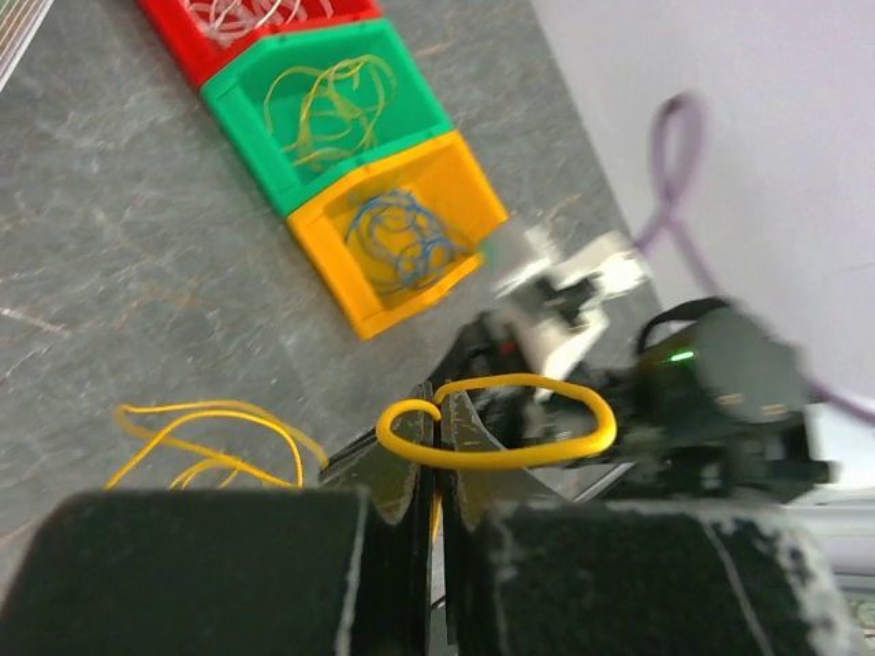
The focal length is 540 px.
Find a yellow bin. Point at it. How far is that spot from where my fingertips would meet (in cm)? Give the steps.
Where the fingertips would meet: at (437, 399), depth: about 14.9 cm
Yellow bin: at (439, 170), depth: about 52.8 cm
Ahead = object depth - fingertip depth = 52.8 - 14.9 = 37.9 cm
Right of the fingertips: about -0.4 cm
Down from the fingertips: about -17.6 cm
Distance = sqrt(ahead^2 + right^2 + down^2) = sqrt(37.9^2 + (-0.4)^2 + (-17.6)^2) = 41.8 cm
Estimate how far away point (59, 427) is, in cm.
33.2
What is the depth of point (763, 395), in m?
0.237
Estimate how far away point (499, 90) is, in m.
0.704
